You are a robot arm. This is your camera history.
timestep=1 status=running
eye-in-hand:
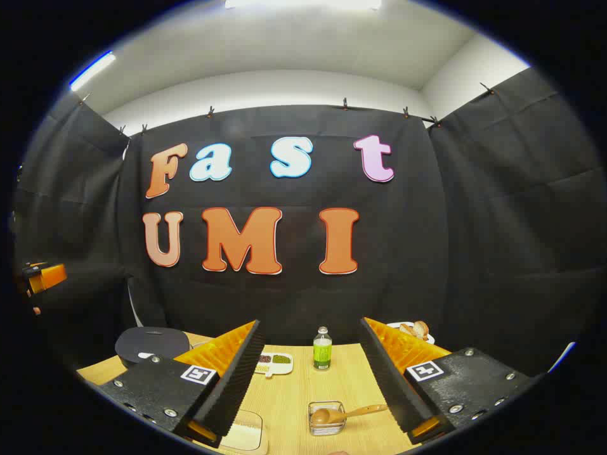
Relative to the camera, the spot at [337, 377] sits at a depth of 0.482 meters.
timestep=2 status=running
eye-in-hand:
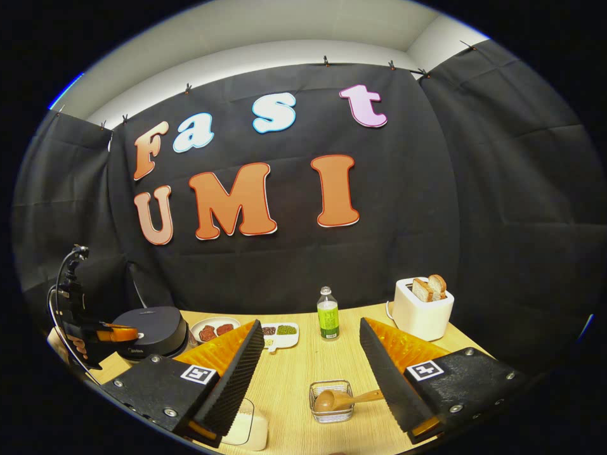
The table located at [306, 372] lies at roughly 0.380 meters from the camera.
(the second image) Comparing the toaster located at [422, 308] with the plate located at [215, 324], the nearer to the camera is the toaster.
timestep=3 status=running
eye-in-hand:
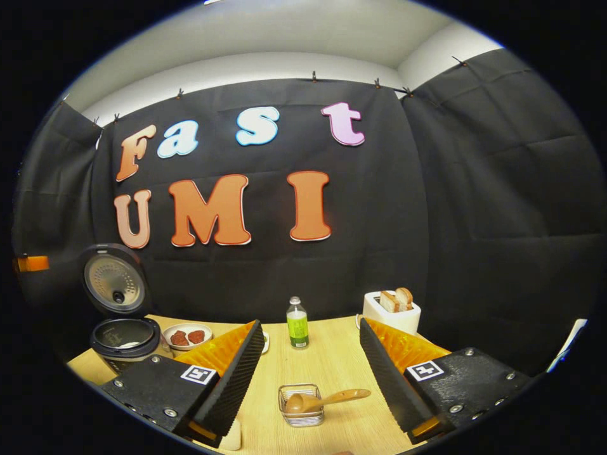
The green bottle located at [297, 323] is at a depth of 0.522 meters.
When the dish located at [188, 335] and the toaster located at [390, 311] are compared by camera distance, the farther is the dish.
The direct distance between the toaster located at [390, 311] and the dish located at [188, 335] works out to 0.690 meters.
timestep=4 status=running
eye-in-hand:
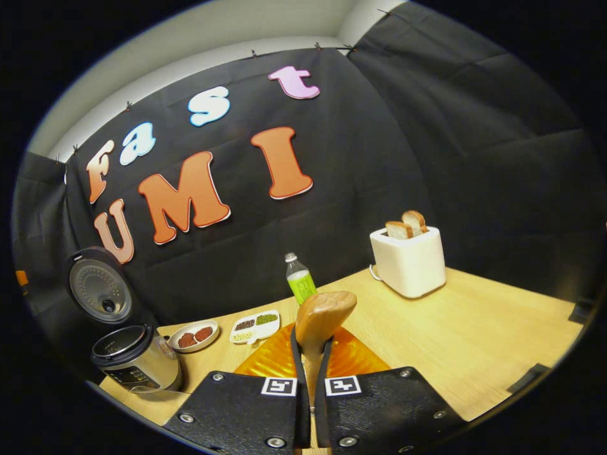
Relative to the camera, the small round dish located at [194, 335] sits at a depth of 0.502 meters.
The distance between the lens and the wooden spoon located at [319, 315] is 0.096 meters.
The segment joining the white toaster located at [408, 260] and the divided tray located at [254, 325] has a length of 0.456 meters.
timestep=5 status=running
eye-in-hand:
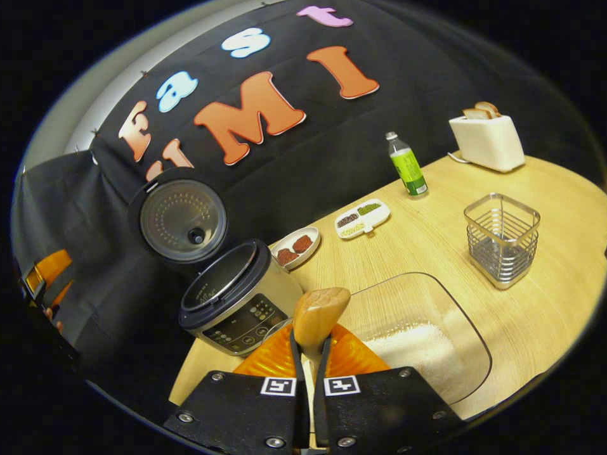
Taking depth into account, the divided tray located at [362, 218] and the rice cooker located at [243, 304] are 0.421 meters apart.
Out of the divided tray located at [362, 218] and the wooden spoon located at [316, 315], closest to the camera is the wooden spoon.
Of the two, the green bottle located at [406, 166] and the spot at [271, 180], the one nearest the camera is the green bottle located at [406, 166].
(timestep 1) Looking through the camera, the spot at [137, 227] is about 0.860 meters away.
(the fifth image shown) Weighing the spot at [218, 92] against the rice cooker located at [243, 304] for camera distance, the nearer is the rice cooker located at [243, 304].
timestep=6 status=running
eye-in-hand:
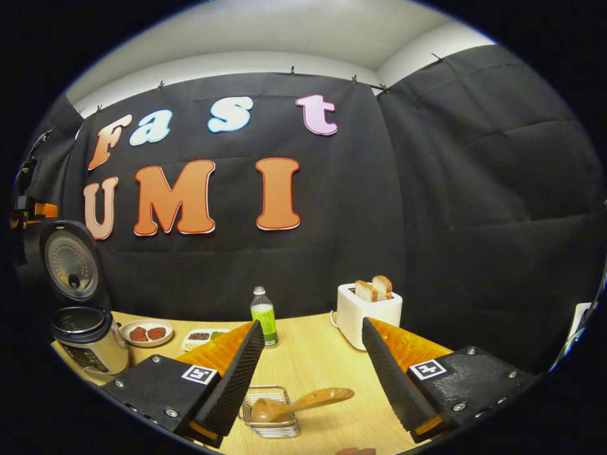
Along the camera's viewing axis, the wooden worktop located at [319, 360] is 0.386 meters out.
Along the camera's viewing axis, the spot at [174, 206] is 0.642 meters out.
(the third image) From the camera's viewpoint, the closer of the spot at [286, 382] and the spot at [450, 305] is the spot at [286, 382].
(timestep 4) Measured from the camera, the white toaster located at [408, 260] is 0.378 meters away.
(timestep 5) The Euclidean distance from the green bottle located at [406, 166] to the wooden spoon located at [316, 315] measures 0.483 meters.
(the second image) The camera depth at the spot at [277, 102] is 0.711 meters.
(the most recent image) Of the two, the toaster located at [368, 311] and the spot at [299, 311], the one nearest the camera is the toaster located at [368, 311].
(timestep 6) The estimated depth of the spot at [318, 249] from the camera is 0.766 meters.
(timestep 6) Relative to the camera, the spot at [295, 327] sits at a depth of 0.596 meters.
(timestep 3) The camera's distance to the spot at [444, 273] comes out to 0.719 meters.
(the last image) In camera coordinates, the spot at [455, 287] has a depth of 0.583 meters.
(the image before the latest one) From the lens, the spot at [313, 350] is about 0.100 meters away.
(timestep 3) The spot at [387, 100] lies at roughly 0.834 meters from the camera.
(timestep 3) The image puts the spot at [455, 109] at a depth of 0.574 meters.
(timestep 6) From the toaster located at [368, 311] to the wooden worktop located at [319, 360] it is 0.188 meters.
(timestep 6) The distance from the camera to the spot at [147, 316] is 0.599 meters.
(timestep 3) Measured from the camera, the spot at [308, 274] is 0.789 meters away.
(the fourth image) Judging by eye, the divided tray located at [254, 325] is 0.512 meters from the camera.
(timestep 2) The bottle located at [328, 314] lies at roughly 0.518 meters from the camera.
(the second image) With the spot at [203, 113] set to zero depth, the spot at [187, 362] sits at -0.657 meters.
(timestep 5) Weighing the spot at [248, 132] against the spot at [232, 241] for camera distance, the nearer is the spot at [232, 241].
